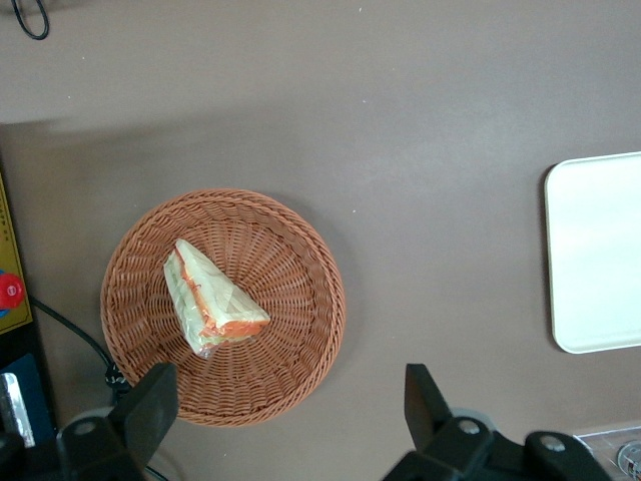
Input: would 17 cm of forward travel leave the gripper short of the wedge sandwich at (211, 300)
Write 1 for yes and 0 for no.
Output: 1
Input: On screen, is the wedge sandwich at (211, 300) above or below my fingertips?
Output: above
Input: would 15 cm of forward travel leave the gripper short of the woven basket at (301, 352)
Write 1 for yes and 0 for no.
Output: 1
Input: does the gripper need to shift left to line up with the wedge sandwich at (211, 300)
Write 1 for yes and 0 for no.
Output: 1
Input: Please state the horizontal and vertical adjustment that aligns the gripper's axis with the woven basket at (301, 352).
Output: left: 1.4 cm; down: 14.2 cm
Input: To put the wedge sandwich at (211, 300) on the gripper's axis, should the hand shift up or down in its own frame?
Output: down
